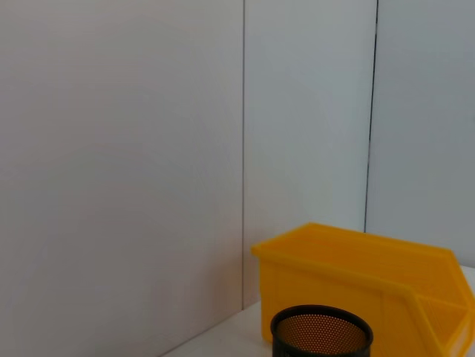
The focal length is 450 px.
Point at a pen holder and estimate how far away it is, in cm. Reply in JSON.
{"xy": [320, 335], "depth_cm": 41.1}
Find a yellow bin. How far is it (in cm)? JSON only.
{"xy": [356, 283], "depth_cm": 44.7}
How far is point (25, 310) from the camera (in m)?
0.387
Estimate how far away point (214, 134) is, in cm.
54.2
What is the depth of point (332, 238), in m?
0.605
